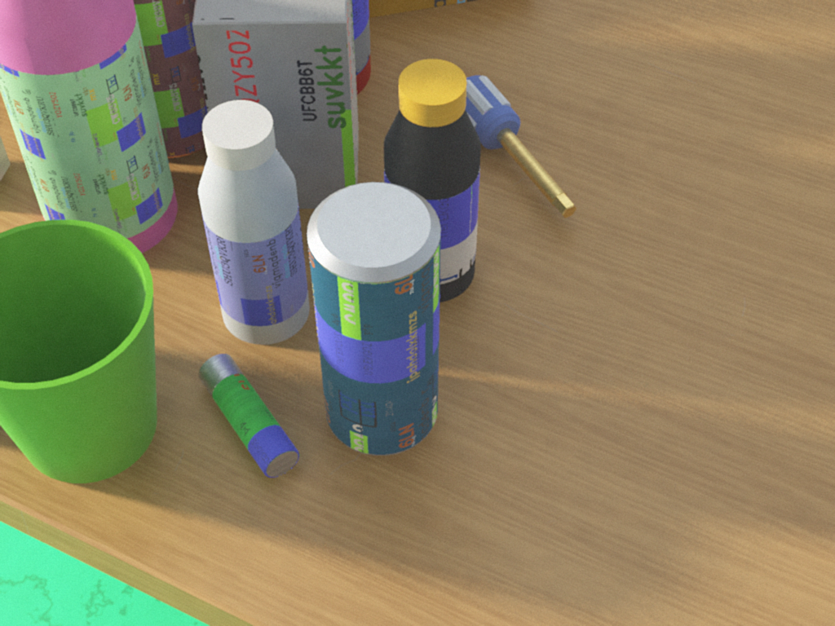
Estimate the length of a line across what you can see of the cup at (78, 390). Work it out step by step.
True size ~ 12.0 cm
Edge pixels: (78, 221), (78, 482)
Apparent size = 482 - 221 = 261 px
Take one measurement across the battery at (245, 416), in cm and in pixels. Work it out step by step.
True size ~ 1.7 cm
Edge pixels: (233, 426), (264, 404)
Apparent size = sqrt((264 - 233)**2 + (426 - 404)**2) = 38 px
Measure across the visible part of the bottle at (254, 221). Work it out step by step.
True size ~ 4.3 cm
Edge pixels: (205, 227), (299, 216)
Apparent size = sqrt((299 - 205)**2 + (227 - 216)**2) = 95 px
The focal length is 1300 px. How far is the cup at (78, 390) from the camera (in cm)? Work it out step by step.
Depth = focal length * true size / apparent size = 1300 * 12.0 / 261 = 59.8 cm
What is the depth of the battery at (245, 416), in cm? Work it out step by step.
Depth = focal length * true size / apparent size = 1300 * 1.7 / 38 = 58.2 cm
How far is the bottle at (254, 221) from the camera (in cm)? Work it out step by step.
Depth = focal length * true size / apparent size = 1300 * 4.3 / 95 = 58.8 cm
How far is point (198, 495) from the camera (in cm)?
59.1
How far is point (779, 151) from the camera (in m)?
0.726
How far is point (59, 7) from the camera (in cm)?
55.6
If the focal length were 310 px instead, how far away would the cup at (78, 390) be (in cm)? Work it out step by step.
Depth = focal length * true size / apparent size = 310 * 12.0 / 261 = 14.3 cm
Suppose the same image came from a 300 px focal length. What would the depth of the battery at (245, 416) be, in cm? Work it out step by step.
Depth = focal length * true size / apparent size = 300 * 1.7 / 38 = 13.4 cm
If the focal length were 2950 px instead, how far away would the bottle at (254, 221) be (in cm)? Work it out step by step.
Depth = focal length * true size / apparent size = 2950 * 4.3 / 95 = 133.5 cm
